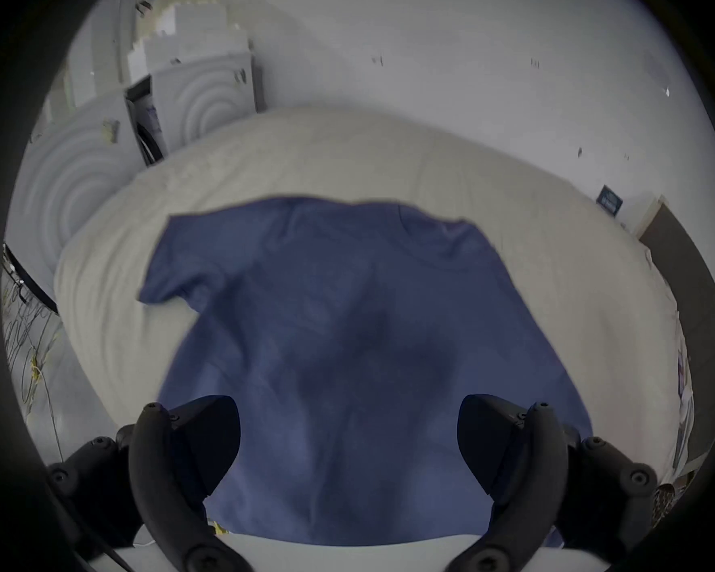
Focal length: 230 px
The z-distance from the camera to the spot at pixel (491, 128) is 72 centimeters.
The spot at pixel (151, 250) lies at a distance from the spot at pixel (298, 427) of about 33 centimeters.
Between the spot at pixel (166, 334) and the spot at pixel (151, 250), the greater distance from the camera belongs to the spot at pixel (151, 250).
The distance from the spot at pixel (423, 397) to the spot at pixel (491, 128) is 108 centimeters.
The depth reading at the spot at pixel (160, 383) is 16 centimeters.
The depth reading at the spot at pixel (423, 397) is 18 centimeters.
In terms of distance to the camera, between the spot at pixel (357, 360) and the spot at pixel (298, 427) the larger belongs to the spot at pixel (357, 360).
